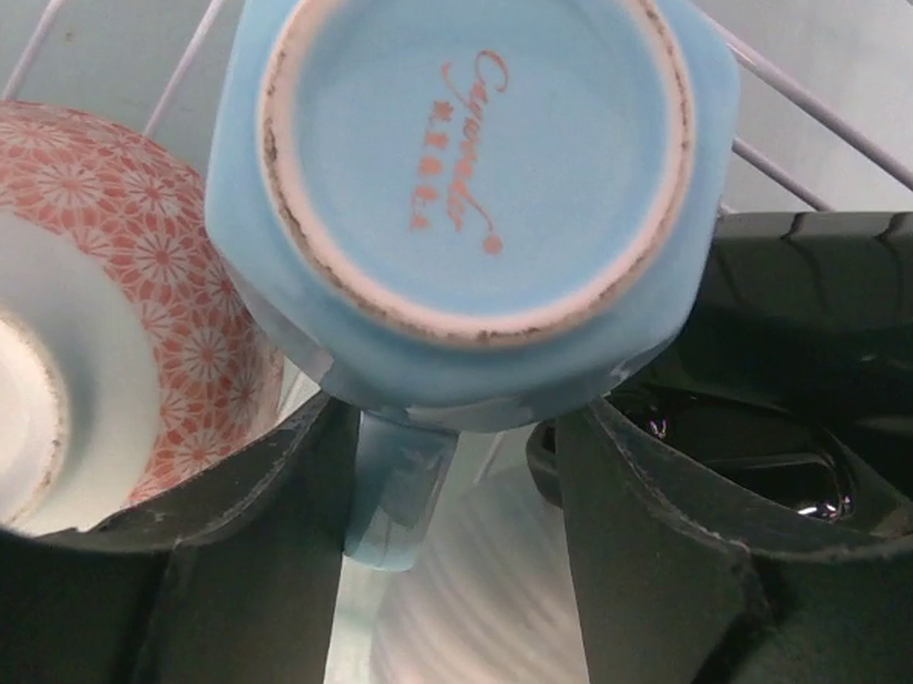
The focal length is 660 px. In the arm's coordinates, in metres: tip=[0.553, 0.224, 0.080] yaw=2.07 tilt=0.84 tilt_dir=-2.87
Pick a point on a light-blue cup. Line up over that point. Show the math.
Light-blue cup: at (477, 115)
Going straight down, the gripper lands at: (410, 355)
Gap right in the image ≈ -0.013 m (as if seen from straight overhead; perspective puts the point's pixel right of the landing spot)
Gap up in the image ≈ 0.047 m
Image right, in the arm's axes = (cos(yaw), sin(yaw)) = (cos(2.07), sin(2.07)) = (-0.479, 0.878)
Image up, in the arm's axes = (-sin(yaw), cos(yaw)) = (-0.878, -0.479)
Move = gap right × image right + gap up × image up = -0.013 × (-0.479, 0.878) + 0.047 × (-0.878, -0.479) = (-0.035, -0.034) m
New position = tip + move = (0.553, 0.224) + (-0.035, -0.034) = (0.518, 0.190) m
Distance to move = √((-0.035)² + (-0.034)²) = 0.049 m
Lined up before the move (within 0.02 m)? 0.049 ≥ 0.02, so no
